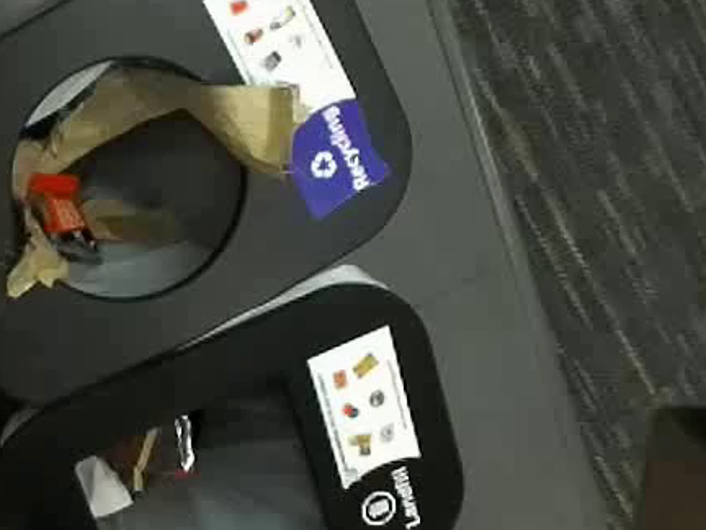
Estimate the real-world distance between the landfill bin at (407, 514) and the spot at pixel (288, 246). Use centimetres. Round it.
28

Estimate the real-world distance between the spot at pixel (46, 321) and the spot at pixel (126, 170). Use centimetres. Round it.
14

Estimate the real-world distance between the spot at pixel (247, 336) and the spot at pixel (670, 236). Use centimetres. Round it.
103

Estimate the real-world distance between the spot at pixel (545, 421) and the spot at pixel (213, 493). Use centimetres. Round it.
81

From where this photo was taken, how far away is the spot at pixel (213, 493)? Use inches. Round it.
44

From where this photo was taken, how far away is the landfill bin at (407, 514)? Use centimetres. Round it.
112

